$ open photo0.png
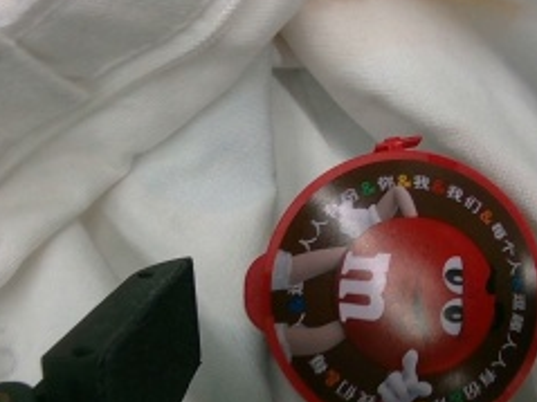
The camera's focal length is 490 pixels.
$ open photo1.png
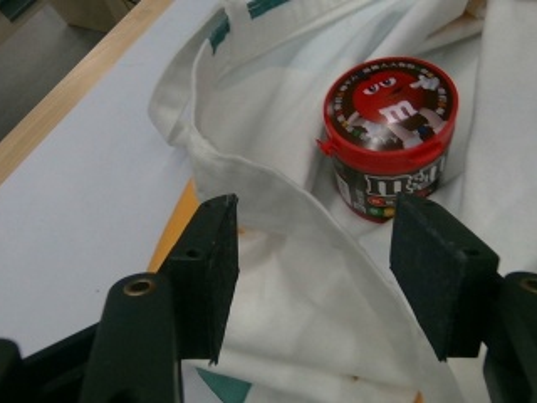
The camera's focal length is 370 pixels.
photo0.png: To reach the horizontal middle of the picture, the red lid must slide left.
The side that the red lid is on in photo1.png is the right.
